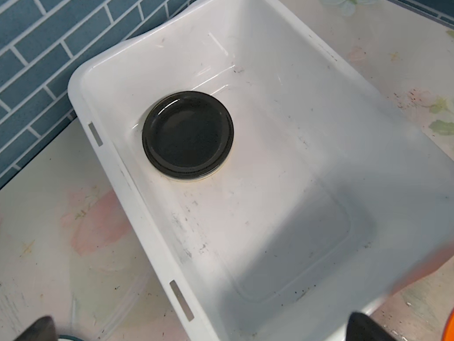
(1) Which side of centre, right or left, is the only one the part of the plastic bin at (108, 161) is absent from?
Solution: right
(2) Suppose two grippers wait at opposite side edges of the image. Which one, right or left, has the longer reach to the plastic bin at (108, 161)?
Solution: right
